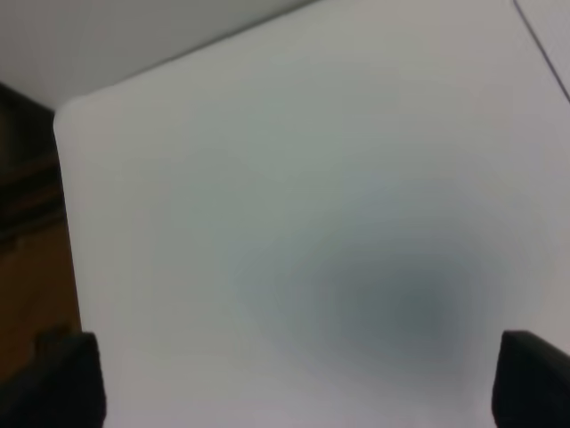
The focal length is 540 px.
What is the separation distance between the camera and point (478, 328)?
16.54 inches

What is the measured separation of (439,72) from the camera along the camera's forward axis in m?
0.478

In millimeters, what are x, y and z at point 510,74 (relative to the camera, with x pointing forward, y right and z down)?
(461, 186, -121)

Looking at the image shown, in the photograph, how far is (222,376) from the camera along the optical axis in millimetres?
469

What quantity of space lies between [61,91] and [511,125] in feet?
1.441

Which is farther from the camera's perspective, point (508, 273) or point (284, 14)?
point (284, 14)

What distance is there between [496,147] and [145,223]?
327 millimetres

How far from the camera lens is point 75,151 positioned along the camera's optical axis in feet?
1.877

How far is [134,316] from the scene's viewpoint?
50.8 centimetres

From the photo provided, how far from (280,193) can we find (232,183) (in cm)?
5.0

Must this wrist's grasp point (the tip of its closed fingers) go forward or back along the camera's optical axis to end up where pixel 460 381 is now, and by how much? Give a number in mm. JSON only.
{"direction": "forward", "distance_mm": 291}

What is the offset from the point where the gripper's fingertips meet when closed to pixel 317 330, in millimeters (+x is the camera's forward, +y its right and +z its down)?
(331, 20, 65)

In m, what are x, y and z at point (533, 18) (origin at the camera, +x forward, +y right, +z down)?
(0.466, 0.209, -0.170)

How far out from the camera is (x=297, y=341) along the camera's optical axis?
0.458m

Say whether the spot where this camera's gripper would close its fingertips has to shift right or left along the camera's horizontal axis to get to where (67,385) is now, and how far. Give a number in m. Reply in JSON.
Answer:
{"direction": "left", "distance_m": 0.045}

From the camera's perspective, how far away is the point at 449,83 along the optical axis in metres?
0.474

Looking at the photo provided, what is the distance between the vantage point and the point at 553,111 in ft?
1.454

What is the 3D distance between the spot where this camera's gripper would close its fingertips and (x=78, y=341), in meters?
0.048

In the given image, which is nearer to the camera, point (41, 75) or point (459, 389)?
point (459, 389)

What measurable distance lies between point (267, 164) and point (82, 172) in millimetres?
202

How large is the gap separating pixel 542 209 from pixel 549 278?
5.5cm

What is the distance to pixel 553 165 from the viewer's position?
0.434 meters

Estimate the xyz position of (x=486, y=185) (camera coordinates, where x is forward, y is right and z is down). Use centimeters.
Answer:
(44.4, 16.1, -2.6)

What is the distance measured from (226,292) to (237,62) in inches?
9.00
